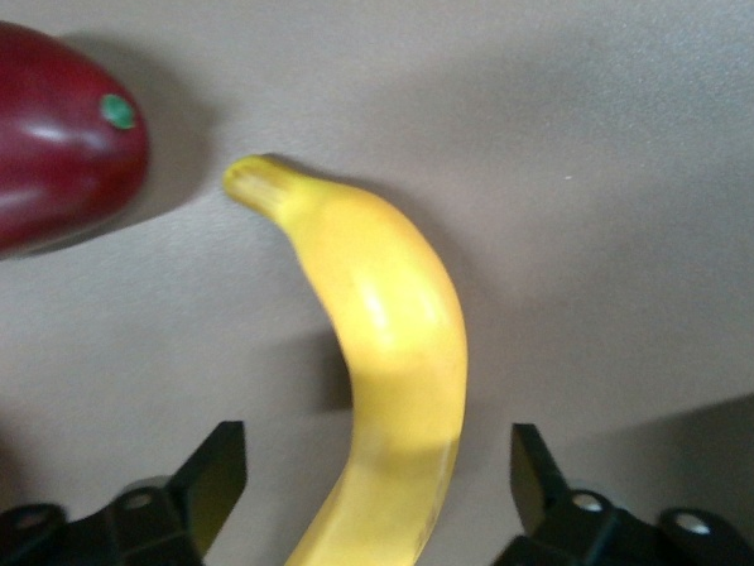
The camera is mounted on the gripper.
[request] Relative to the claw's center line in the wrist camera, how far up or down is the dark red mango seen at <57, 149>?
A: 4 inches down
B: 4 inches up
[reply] B: 4 inches up
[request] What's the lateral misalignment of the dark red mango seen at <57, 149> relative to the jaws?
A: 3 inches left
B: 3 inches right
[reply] A: 3 inches left
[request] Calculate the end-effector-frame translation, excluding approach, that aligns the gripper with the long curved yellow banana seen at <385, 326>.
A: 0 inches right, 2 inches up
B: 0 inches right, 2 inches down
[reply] A: 0 inches right, 2 inches up
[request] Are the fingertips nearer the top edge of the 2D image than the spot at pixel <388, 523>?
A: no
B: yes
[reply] B: yes
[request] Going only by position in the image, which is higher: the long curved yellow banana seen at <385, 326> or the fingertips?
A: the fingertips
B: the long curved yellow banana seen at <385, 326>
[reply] B: the long curved yellow banana seen at <385, 326>
